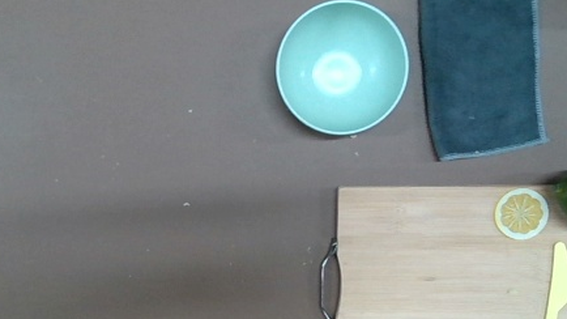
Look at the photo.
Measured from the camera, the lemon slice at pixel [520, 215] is 56.4cm away.
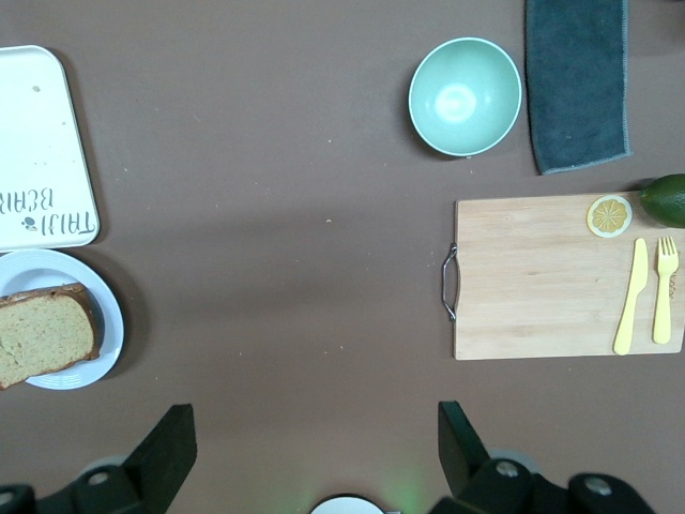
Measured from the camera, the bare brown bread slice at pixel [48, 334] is 56.7cm away.
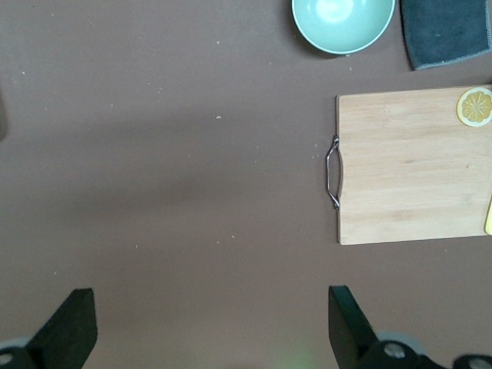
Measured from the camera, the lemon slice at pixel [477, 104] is 58.0cm away.
